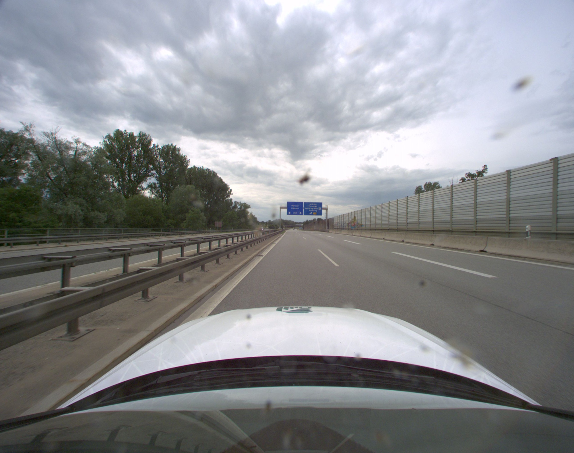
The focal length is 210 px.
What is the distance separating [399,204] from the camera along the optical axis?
76.0ft

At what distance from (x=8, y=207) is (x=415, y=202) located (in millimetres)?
43740

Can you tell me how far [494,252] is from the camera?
10584 millimetres

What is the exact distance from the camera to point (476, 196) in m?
13.4

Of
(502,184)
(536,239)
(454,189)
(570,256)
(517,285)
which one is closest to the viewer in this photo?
(517,285)

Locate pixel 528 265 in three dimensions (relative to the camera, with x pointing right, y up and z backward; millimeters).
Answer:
(8685, -1462, -7854)

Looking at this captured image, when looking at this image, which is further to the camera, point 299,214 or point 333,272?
point 299,214

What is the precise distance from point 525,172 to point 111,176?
2267 inches

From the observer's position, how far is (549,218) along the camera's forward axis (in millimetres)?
9628

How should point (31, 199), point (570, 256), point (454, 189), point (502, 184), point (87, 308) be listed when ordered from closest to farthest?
point (87, 308)
point (570, 256)
point (502, 184)
point (454, 189)
point (31, 199)

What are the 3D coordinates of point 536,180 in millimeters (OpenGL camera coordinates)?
(11583, 2088, -10114)

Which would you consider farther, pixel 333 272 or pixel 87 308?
pixel 333 272

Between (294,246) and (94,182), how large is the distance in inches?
1810

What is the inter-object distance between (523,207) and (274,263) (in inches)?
499

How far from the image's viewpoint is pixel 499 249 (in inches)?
410

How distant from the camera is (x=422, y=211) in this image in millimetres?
19021

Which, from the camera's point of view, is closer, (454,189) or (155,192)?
(454,189)

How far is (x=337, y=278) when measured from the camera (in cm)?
643

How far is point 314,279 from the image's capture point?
20.3 feet

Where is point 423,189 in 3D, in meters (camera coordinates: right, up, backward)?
(49.03, 13.12, -79.49)

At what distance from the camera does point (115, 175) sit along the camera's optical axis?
4305cm

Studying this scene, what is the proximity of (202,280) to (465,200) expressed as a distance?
16.7 metres

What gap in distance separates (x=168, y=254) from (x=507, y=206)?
17506 mm
